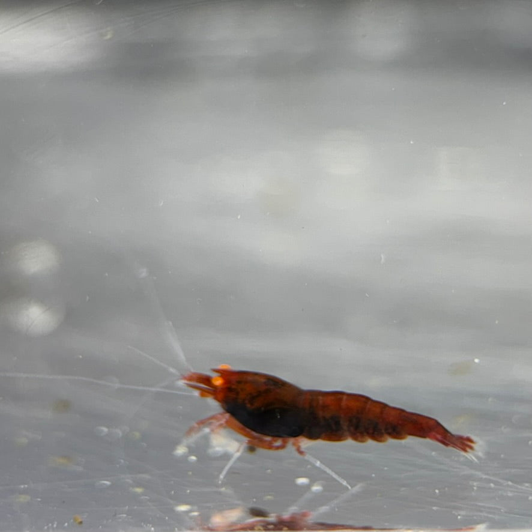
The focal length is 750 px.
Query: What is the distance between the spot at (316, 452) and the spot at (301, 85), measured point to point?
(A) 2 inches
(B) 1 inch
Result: B
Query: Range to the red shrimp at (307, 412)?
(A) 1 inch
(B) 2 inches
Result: B
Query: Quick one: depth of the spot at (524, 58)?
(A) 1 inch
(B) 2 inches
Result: B
